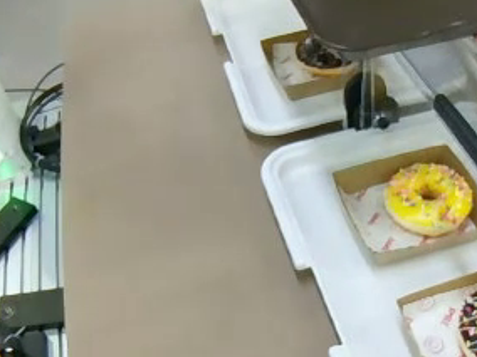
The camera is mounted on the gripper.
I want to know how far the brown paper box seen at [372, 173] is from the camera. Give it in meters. 0.686
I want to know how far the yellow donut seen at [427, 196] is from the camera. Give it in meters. 0.654
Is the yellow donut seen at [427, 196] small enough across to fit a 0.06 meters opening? No.
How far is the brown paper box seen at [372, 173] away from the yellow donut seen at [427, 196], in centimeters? 7.2
